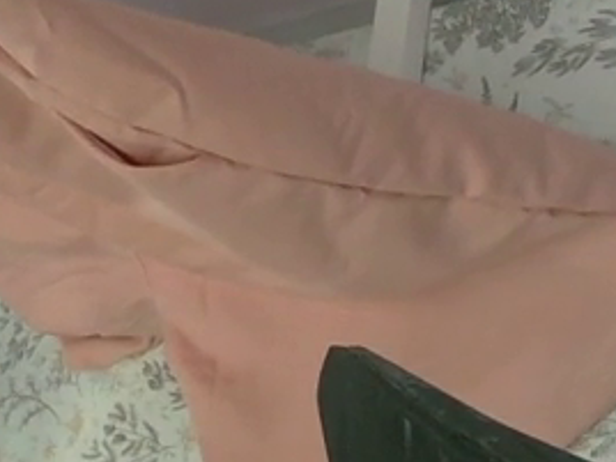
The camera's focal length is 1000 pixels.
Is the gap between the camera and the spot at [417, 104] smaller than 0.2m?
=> No.
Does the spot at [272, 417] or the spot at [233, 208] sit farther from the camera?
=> spot at [272, 417]
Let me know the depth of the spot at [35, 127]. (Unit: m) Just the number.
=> 0.380
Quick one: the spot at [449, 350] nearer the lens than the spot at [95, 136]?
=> No.
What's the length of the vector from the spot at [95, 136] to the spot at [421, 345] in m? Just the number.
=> 0.255
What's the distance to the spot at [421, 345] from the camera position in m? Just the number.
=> 0.544
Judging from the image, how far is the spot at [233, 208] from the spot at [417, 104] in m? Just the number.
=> 0.080
